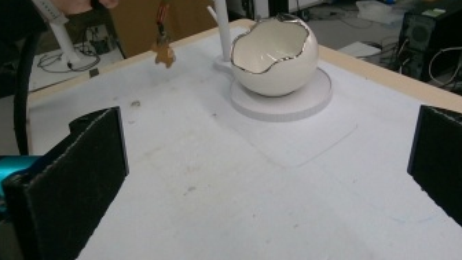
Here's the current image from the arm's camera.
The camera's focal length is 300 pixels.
Operator: Tell me the width of the bowl located at (274,51) in the real world. [cm] Just the number.
Robot: 12.6
